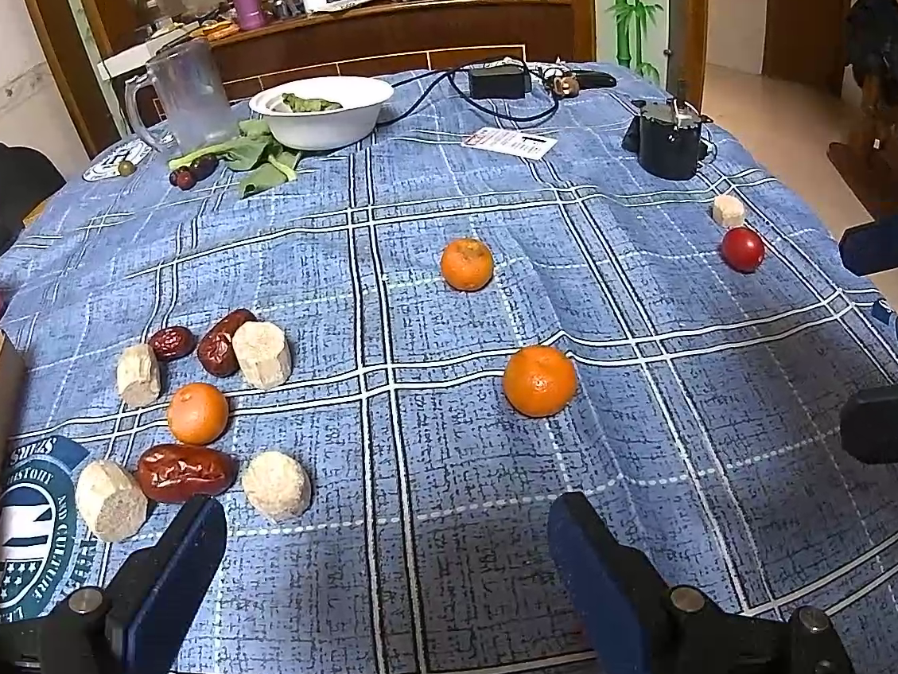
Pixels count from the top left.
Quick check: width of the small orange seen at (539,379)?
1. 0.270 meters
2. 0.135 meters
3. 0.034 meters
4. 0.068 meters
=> 3.
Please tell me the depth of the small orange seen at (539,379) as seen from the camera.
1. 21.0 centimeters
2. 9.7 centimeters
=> 1.
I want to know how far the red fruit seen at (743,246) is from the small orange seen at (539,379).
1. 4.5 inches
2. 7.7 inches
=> 2.
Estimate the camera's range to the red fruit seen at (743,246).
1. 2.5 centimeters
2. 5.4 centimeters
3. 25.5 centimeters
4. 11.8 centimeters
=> 3.
